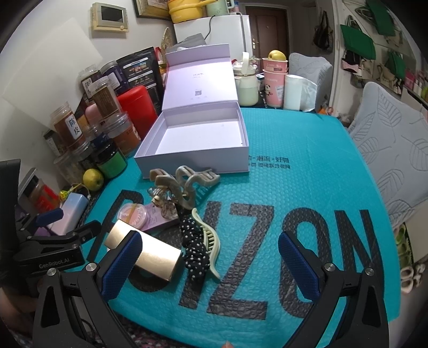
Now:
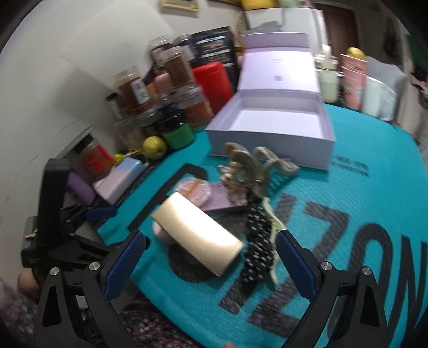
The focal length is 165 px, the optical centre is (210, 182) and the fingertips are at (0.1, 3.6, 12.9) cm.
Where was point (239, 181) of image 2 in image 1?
[167, 199]
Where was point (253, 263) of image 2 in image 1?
[191, 264]
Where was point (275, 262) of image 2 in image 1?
[211, 260]
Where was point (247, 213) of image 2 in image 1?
[180, 225]
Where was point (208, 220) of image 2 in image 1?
[149, 238]
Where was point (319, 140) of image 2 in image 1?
[234, 149]
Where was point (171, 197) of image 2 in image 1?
[116, 224]
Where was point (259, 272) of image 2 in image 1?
[198, 270]
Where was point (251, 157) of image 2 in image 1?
[172, 178]
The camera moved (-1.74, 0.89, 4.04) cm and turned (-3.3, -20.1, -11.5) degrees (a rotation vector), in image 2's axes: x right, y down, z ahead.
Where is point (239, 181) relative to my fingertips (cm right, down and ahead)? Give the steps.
Match in image 1: (167, 199)
Lens distortion: too large to triangulate
Estimated depth: about 21.0 cm
Right of the camera = (x - centre x) * depth / focal length = (239 - 210) * 21.0 / 165 = 3.7 cm
Down from the camera = (y - centre y) * depth / focal length = (181 - 182) * 21.0 / 165 = -0.1 cm
Offset = (right, down, depth) - fingertips = (3.7, -0.1, 21.0) - (0.1, 3.6, 12.9) = (3.6, -3.7, 8.1) cm
Between the fingers? no
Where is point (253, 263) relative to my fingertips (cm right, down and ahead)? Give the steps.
Match in image 1: (191, 264)
Lens distortion: too large to triangulate
Estimated depth: about 14.0 cm
Right of the camera: about 4.1 cm
Down from the camera: about 7.6 cm
Offset = (right, down, depth) - fingertips = (4.1, 7.6, 14.0) - (0.1, 3.6, 12.9) = (4.0, 4.0, 1.1) cm
Between the fingers? no
